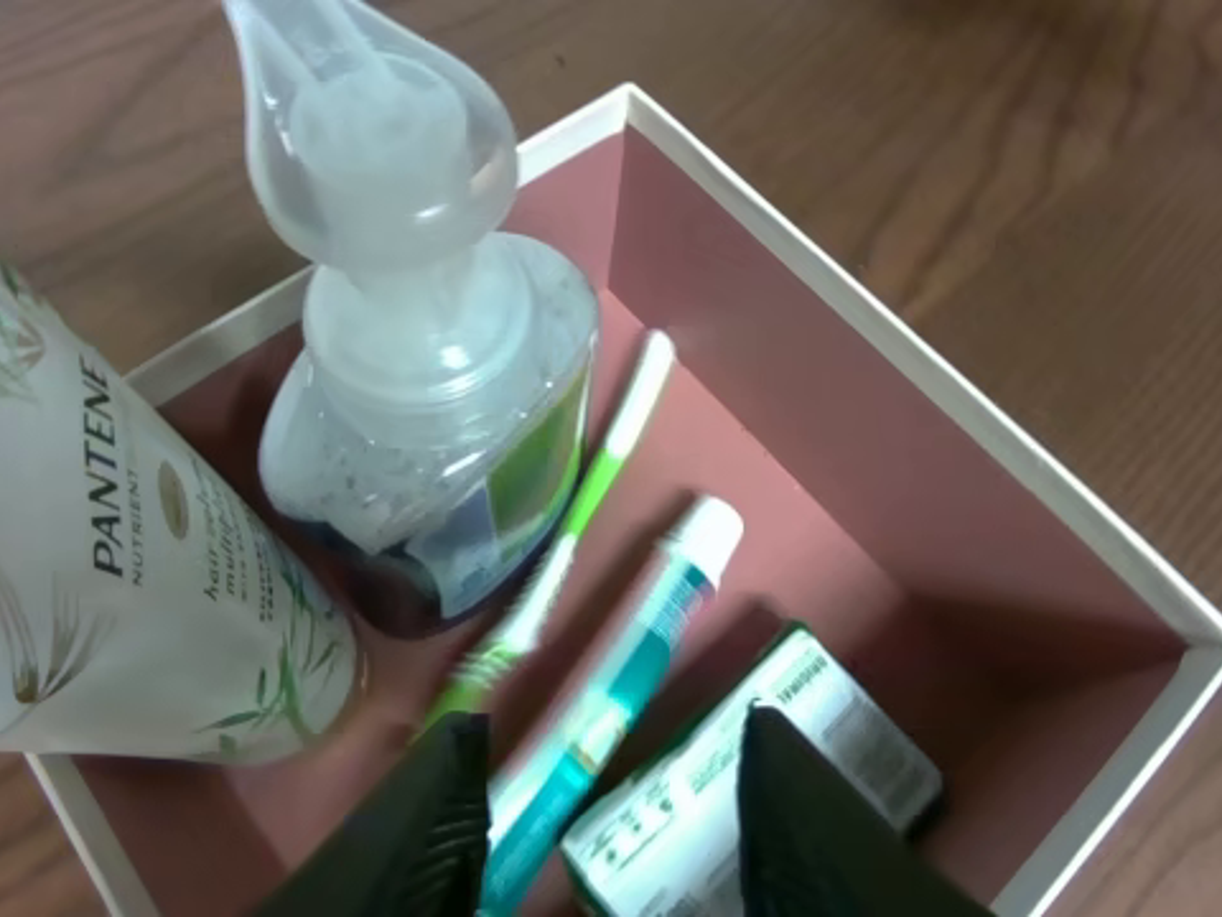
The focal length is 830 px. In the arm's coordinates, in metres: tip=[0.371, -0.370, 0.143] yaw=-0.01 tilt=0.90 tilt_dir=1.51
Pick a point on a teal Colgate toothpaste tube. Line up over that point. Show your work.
Teal Colgate toothpaste tube: pixel (533, 801)
Spot straight below the gripper: (552, 806)
Gap right in the image ≈ -0.005 m
Gap up in the image ≈ 0.001 m
Image right, in the arm's axes = (cos(yaw), sin(yaw)) = (cos(-0.01), sin(-0.01)) = (1.000, -0.010)
Image up, in the arm's axes = (-sin(yaw), cos(yaw)) = (0.010, 1.000)
Move = gap right * image right + gap up * image up = -0.005 * (1.000, -0.010) + 0.001 * (0.010, 1.000) = (-0.005, 0.001) m
Target = tip + move = (0.371, -0.370) + (-0.005, 0.001) = (0.366, -0.369) m
Distance to move = sqrt((-0.005)^2 + 0.001^2) = 0.005 m
Lined up to begin with (within 0.02 m)? 0.005 < 0.02, so yes
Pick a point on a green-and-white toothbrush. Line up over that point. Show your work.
Green-and-white toothbrush: pixel (512, 640)
Spot straight below the gripper: (552, 806)
Gap right in the image ≈ -0.012 m
Gap up in the image ≈ 0.044 m
Image right, in the arm's axes = (cos(yaw), sin(yaw)) = (cos(-0.01), sin(-0.01)) = (1.000, -0.010)
Image up, in the arm's axes = (-sin(yaw), cos(yaw)) = (0.010, 1.000)
Move = gap right * image right + gap up * image up = -0.012 * (1.000, -0.010) + 0.044 * (0.010, 1.000) = (-0.012, 0.044) m
Target = tip + move = (0.371, -0.370) + (-0.012, 0.044) = (0.359, -0.326) m
Distance to move = sqrt((-0.012)^2 + 0.044^2) = 0.046 m
Lined up to begin with (within 0.02 m)? 0.046 >= 0.02, so no
